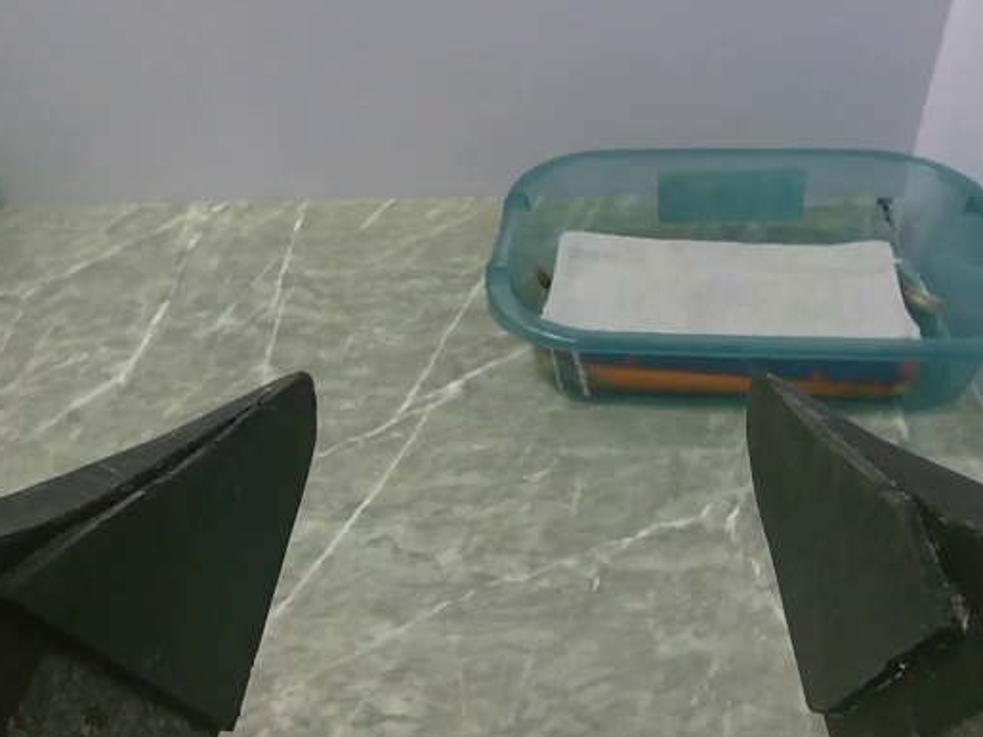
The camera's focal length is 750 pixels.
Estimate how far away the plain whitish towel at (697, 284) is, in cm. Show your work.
True span ≈ 25.3 cm
Opposite edges: (553, 280), (900, 291)
Span in the image = √((900 − 553)² + (291 − 280)²) = 347 px
Depth = focal length × true span / span in the image = 750 × 25.3 / 347 = 54.7 cm
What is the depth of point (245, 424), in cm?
11.6
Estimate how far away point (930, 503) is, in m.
0.083
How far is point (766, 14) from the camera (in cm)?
63.9
